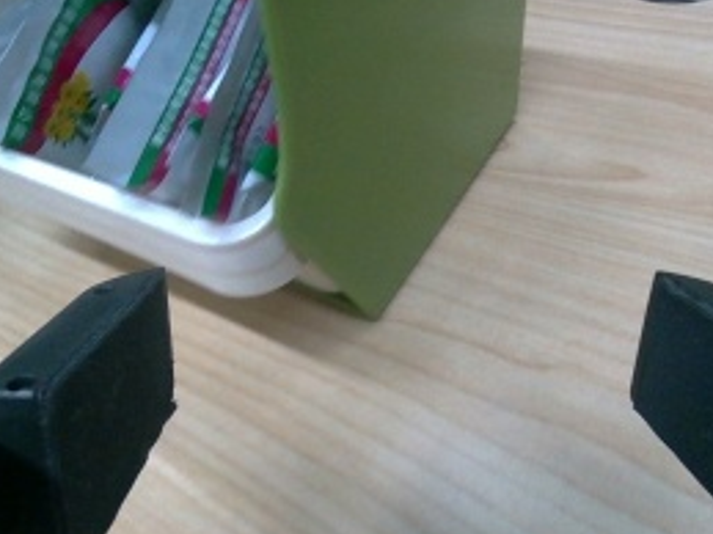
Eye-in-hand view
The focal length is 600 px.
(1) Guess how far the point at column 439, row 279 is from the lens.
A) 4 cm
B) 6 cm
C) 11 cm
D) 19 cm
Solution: D
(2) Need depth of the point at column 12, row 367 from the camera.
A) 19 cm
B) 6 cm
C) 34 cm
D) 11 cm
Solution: B
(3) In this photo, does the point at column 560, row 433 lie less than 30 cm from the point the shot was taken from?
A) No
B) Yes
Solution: B
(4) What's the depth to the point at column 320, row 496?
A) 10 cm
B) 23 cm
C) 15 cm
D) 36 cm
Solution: C
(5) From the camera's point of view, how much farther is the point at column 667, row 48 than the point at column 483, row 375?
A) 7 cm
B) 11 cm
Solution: B
